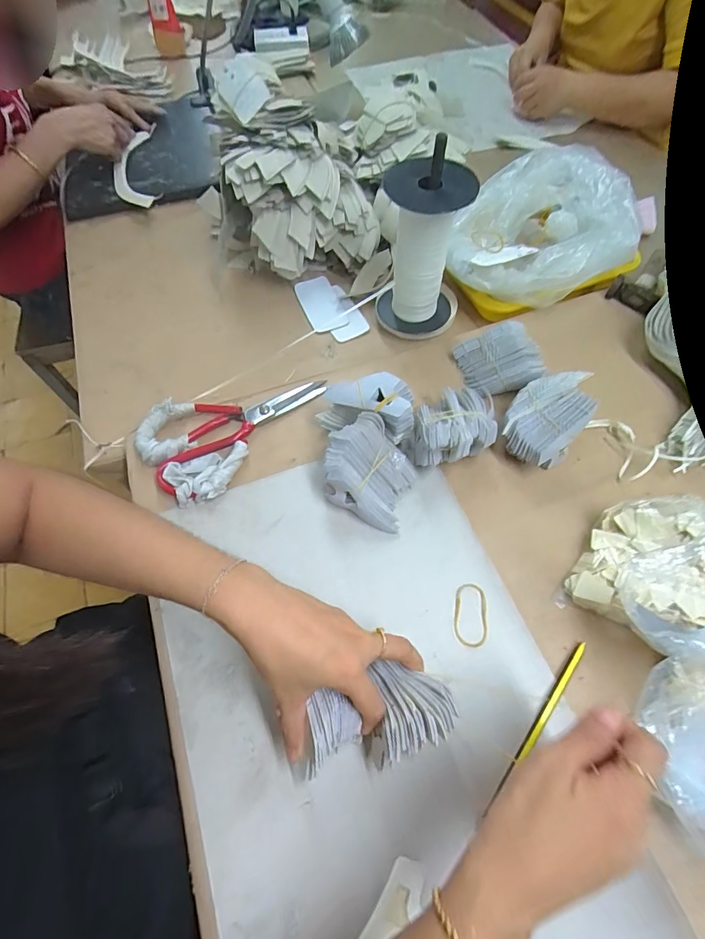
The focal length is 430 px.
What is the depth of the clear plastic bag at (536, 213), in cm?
56.9
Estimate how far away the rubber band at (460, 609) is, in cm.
39.4
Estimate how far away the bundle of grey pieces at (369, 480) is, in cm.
43.0
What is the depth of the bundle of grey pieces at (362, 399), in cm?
45.1
